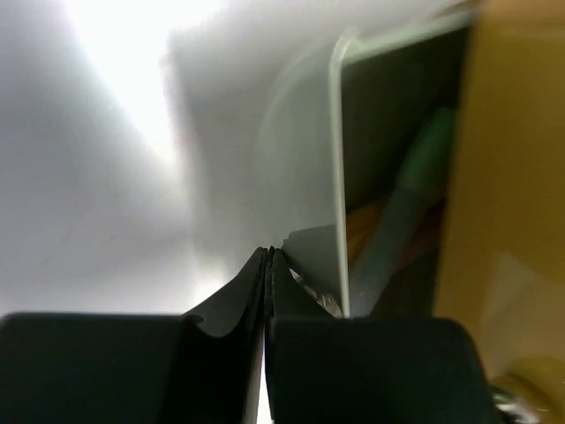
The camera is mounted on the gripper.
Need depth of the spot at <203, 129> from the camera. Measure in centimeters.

15.7 centimeters

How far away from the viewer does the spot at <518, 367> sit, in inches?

3.9 inches

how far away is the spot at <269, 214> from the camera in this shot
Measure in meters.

0.197 meters

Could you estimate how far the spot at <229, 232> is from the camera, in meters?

0.191 meters

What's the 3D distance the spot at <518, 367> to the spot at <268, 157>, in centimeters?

13.2 centimeters

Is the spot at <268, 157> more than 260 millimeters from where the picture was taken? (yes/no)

no

